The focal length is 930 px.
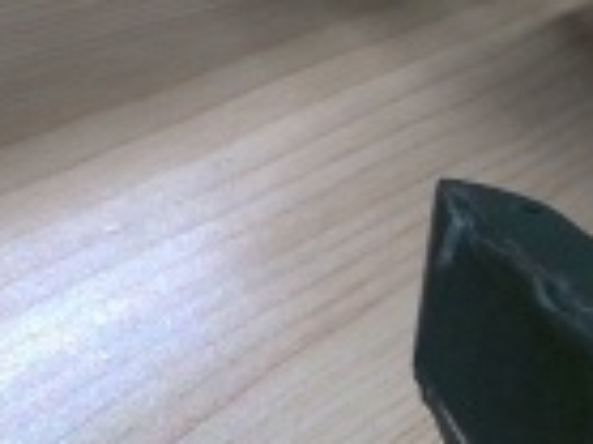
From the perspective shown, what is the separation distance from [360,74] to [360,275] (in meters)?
0.07

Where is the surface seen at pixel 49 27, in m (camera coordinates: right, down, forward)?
(-0.062, -0.049, 0.227)

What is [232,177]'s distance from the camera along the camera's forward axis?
8.85 inches

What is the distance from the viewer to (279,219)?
0.732ft

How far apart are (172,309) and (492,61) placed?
0.496 ft

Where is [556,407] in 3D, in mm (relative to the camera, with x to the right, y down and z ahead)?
(23, 17, 88)

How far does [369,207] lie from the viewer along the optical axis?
0.24 m

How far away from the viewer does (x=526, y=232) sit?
0.319ft

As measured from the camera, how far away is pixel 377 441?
19.9cm

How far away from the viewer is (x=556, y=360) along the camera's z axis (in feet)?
0.29

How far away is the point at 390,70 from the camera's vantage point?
27.7 cm

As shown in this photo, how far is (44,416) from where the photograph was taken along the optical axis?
0.17 metres

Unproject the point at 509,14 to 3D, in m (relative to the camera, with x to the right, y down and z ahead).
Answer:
(0.067, -0.067, 0.322)

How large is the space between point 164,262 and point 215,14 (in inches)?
3.44

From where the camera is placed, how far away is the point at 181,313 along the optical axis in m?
0.20
